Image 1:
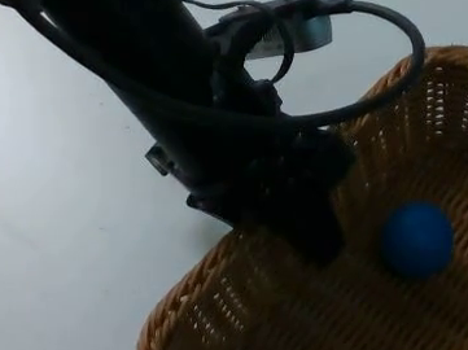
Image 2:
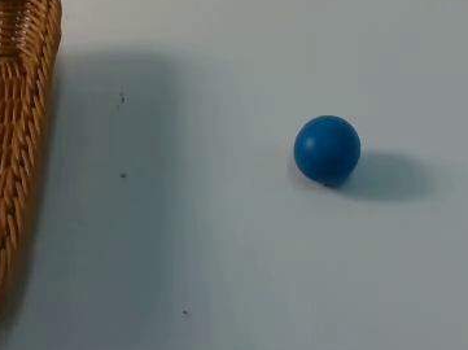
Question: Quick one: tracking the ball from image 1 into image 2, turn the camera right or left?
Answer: Left

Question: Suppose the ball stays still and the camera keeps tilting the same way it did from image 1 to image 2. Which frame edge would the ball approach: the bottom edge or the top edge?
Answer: The top edge

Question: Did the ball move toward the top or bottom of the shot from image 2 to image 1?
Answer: Bottom

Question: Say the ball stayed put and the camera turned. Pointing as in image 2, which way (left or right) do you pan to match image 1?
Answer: Left

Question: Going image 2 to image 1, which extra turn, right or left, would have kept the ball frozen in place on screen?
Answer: Right

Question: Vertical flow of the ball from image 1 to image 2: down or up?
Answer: Up

